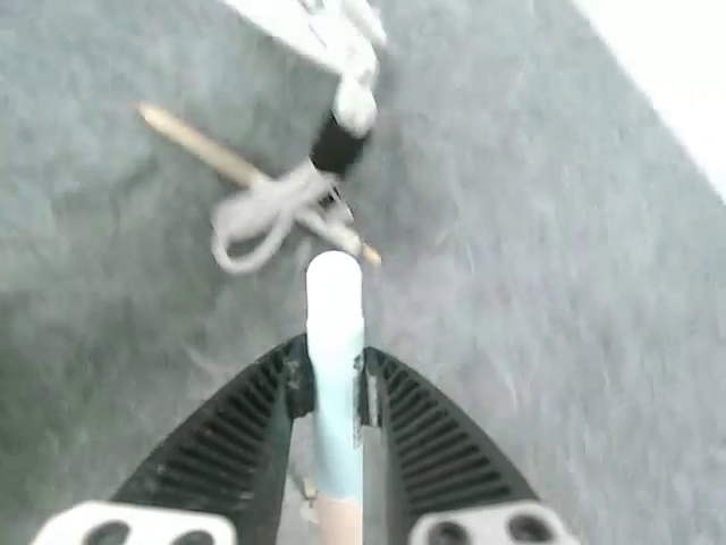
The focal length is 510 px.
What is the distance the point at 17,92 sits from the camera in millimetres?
251

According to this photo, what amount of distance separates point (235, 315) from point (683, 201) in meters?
0.327

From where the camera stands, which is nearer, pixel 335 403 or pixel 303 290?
pixel 335 403

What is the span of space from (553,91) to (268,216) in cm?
23.1

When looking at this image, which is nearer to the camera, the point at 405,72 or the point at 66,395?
the point at 66,395

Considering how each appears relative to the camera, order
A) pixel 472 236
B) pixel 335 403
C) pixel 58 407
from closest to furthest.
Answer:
pixel 335 403, pixel 58 407, pixel 472 236

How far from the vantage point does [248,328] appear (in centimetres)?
24.8

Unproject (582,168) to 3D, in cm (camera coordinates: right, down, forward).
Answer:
(14.3, -7.1, 35.1)

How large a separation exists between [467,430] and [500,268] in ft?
0.710

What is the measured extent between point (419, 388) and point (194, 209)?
185 millimetres

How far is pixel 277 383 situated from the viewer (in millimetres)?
114

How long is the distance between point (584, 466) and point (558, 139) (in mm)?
211

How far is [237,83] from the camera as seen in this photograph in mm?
290

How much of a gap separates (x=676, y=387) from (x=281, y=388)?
11.50 inches

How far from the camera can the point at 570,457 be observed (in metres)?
0.277

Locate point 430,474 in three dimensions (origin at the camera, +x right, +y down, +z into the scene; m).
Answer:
(0.010, 0.035, 0.089)

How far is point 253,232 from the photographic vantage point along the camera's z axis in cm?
26.4

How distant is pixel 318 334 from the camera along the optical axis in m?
0.123

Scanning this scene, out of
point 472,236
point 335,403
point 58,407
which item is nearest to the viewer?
point 335,403

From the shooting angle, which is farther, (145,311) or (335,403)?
(145,311)

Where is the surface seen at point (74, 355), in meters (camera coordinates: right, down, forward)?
(-0.129, 0.036, 0.222)

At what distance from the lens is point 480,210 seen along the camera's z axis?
1.029 ft

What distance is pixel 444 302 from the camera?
28.5cm
